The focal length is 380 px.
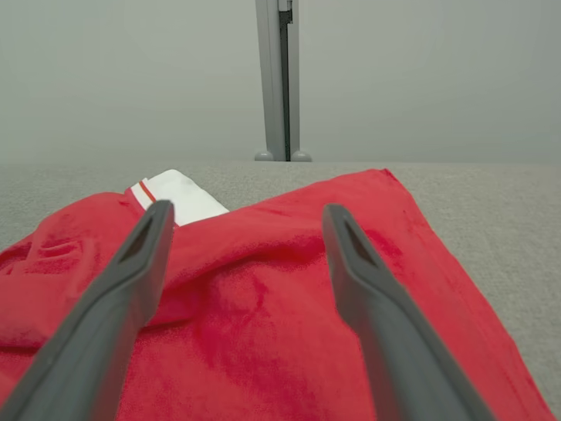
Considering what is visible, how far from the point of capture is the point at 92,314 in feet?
0.223

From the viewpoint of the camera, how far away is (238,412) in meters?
0.173

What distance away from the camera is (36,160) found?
79.7cm

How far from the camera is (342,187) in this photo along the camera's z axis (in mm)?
314

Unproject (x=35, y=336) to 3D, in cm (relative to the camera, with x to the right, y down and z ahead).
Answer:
(-12.6, 6.5, 18.6)

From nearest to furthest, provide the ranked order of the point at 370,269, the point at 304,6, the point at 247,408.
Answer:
the point at 370,269 < the point at 247,408 < the point at 304,6

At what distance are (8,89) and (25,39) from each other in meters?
0.122

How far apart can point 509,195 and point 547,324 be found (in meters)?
0.147

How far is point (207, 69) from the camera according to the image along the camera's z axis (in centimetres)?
64.0

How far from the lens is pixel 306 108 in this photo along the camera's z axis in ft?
2.151

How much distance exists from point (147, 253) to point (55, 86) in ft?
2.547

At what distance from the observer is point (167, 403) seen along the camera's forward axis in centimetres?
17.7

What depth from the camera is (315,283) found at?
22.5 cm

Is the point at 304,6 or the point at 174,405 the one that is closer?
the point at 174,405

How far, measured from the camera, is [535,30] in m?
0.545

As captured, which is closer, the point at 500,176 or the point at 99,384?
the point at 99,384

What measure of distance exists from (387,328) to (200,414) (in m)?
0.135

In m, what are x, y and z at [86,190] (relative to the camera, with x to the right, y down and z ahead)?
(-0.198, -0.021, 0.370)

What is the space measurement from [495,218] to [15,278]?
0.339 meters

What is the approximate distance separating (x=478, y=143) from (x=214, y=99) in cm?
45.9

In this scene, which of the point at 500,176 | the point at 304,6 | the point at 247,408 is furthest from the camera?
the point at 304,6

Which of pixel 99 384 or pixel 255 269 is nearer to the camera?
pixel 99 384

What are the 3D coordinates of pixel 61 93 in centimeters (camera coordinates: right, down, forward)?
(-43.3, -23.1, 70.0)
